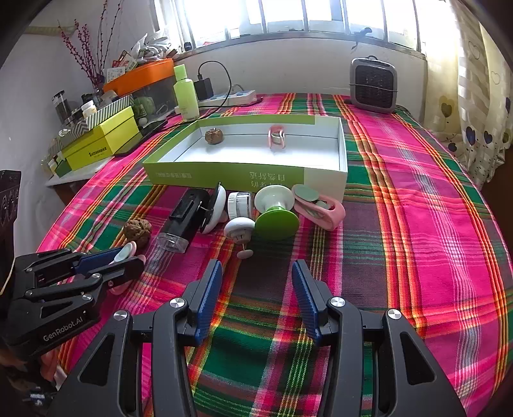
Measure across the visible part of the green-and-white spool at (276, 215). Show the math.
True span ≈ 4.4 cm
Opposite edges: (276, 184), (276, 240)
Span in pixels = 240 - 184 = 56 px
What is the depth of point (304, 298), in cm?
8.7
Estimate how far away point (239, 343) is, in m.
0.10
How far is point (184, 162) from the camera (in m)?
0.20
